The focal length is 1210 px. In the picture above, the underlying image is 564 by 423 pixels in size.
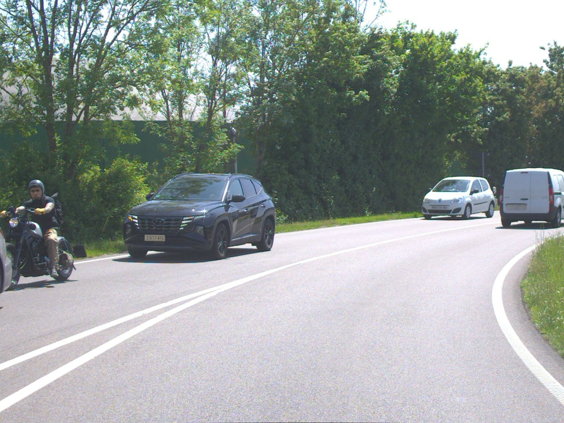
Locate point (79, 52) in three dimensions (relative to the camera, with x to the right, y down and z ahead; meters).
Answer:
(-4.73, -3.69, 28.26)

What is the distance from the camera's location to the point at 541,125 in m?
58.9

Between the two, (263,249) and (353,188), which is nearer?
(263,249)

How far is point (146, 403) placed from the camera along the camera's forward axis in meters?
8.31

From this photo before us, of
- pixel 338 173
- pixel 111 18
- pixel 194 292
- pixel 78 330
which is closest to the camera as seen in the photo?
pixel 78 330

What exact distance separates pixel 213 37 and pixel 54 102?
9322mm

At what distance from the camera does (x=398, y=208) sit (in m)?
45.5

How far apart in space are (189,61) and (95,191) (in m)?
8.61

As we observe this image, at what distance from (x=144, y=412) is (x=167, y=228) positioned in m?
14.4

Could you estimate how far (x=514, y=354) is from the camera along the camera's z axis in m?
10.6

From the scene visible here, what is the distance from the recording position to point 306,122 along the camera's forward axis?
133 feet

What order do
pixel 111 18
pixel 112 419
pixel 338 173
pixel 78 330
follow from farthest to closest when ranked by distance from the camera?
pixel 338 173, pixel 111 18, pixel 78 330, pixel 112 419

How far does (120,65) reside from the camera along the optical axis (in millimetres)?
29085

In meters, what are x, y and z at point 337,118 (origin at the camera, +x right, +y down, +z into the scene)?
(1.92, -3.20, 42.01)

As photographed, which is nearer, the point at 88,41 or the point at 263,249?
the point at 263,249

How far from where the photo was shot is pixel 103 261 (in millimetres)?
21665

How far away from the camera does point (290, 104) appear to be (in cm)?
3989

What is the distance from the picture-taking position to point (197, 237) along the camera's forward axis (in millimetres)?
22186

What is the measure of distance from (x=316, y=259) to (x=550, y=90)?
129ft

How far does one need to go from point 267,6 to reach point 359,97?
15.5 feet

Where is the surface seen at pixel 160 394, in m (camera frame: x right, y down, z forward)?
(-0.87, 1.30, 8.68)

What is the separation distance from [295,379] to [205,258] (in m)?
13.3

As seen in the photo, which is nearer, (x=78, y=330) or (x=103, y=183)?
(x=78, y=330)
